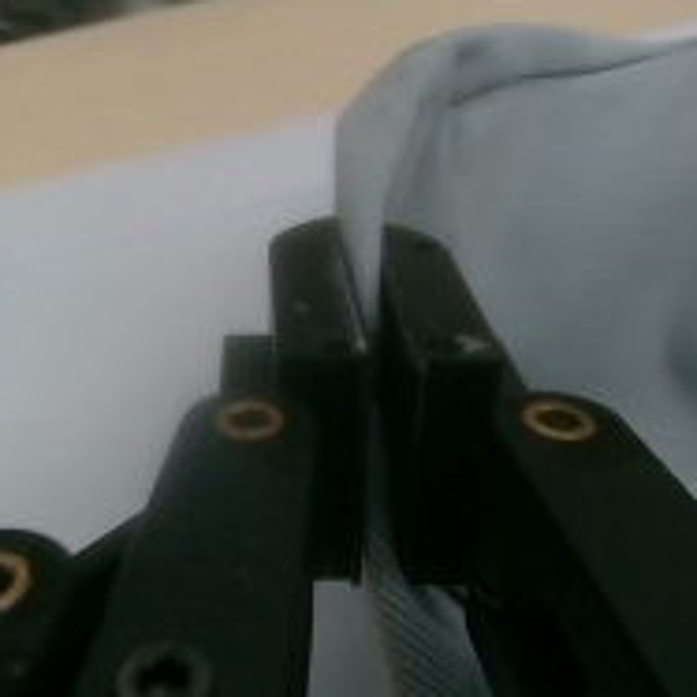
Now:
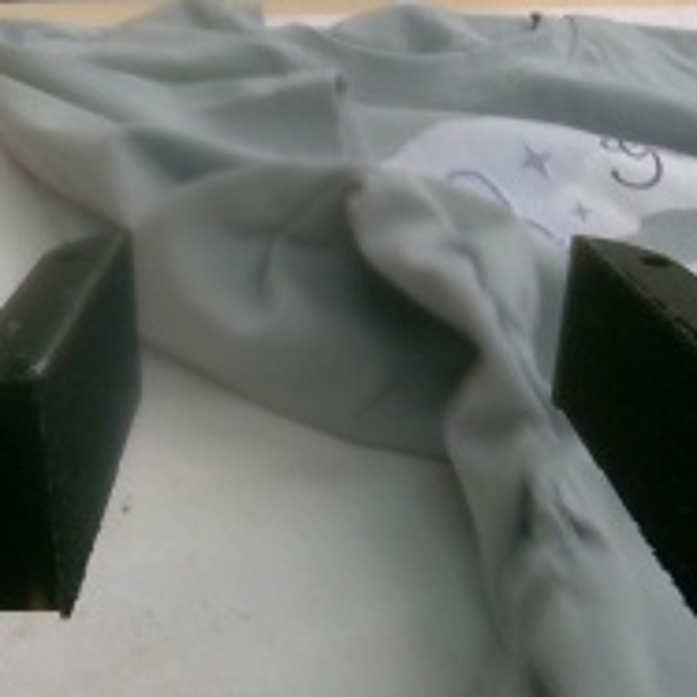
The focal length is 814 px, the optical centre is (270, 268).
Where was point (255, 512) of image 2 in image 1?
out of view
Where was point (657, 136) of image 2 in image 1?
out of view
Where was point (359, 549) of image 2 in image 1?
out of view
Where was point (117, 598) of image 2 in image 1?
out of view
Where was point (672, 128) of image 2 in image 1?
out of view
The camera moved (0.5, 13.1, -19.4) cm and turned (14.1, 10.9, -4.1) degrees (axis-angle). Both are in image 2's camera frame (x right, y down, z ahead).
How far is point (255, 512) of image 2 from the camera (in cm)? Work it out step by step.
Same point in image 1: out of view, so can't triangulate
Depth by eye ≈ 16.4 cm
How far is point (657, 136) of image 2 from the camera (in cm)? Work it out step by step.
Same point in image 1: out of view, so can't triangulate
Depth by eye ≈ 31.4 cm
